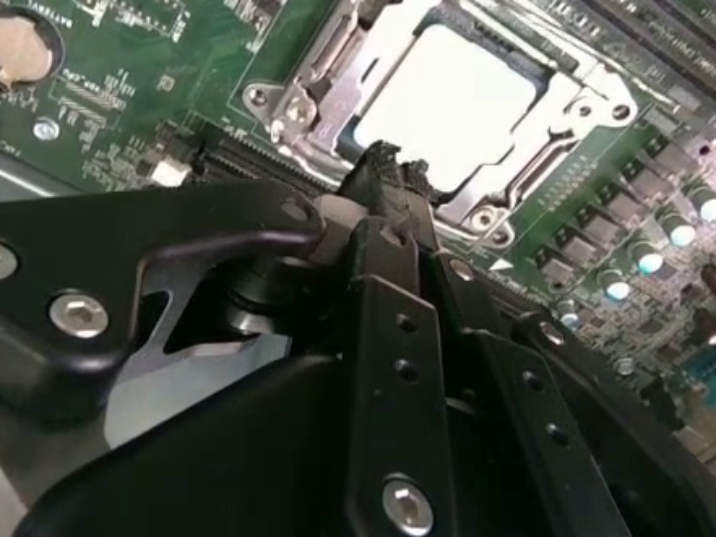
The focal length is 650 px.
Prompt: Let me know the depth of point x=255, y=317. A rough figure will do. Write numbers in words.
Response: eleven centimetres

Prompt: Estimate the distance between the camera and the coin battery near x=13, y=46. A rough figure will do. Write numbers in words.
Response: eighteen centimetres

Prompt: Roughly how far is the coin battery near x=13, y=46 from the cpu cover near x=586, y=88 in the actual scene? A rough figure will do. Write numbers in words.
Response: sixteen centimetres

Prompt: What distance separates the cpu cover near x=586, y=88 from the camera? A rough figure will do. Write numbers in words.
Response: eighteen centimetres

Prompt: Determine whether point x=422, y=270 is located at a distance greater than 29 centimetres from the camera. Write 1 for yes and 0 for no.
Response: 0

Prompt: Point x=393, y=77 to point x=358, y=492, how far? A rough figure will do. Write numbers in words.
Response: fourteen centimetres

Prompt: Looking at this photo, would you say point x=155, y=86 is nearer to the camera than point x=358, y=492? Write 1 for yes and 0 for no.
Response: 0

